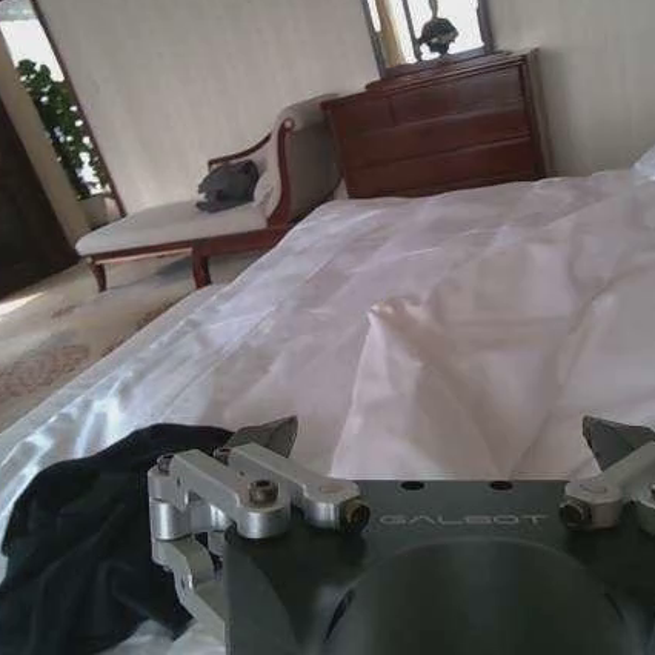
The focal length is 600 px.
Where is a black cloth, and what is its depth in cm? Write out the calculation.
Location: (226, 186)
Edge pixels: (200, 193), (257, 177)
Size in the image = √((257 - 200)² + (193 - 177)²) = 59 px
Real size ≈ 37.9 cm
Depth = focal length × real size / size in the image = 600 × 37.9 / 59 = 385.4 cm
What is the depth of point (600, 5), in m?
3.209
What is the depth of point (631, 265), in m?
0.604
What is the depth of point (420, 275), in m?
1.197
